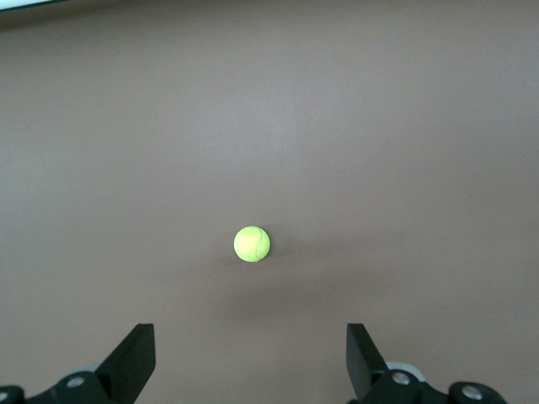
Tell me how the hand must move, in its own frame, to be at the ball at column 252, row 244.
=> left 1.0 inches, down 1.7 inches and forward 16.3 inches
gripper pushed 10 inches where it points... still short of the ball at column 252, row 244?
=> yes
